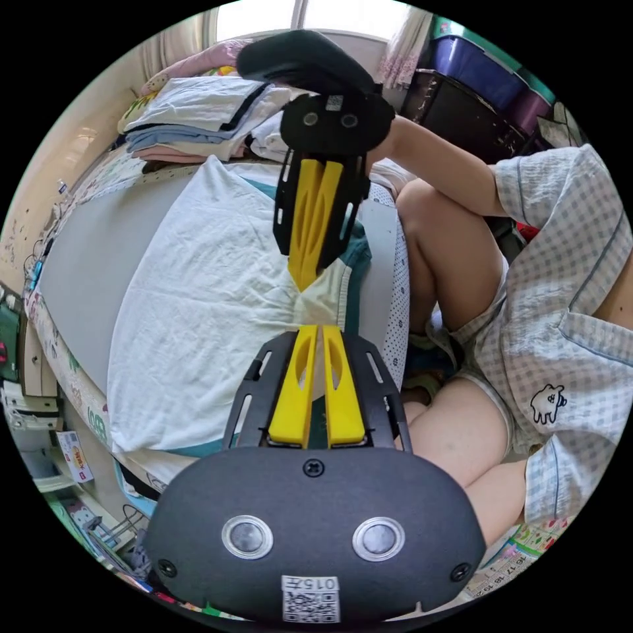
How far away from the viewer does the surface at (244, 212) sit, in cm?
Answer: Roughly 25.4 cm.
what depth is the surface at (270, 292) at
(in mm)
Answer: 228 mm.
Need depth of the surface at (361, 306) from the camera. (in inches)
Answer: That's 9.5 in.
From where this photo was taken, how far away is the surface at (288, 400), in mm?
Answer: Approximately 73 mm.
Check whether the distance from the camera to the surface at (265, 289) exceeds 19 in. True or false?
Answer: false
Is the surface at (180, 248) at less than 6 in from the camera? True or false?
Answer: false
